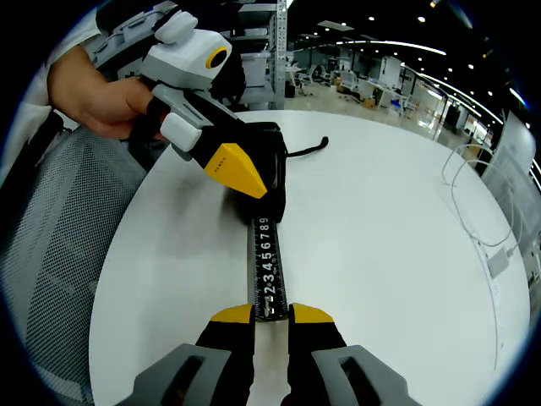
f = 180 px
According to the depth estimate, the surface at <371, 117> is 95.4 inches from the camera.
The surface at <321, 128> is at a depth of 13.9 inches.
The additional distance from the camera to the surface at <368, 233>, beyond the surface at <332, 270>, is 1.0 inches.
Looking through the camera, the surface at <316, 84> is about 151.3 inches away.
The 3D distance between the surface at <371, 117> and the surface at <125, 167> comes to 131.6 inches.
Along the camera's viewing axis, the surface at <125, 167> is 8.7 inches out.
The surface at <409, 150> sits 13.2 inches from the camera.
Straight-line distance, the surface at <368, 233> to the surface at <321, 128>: 10.8 inches.
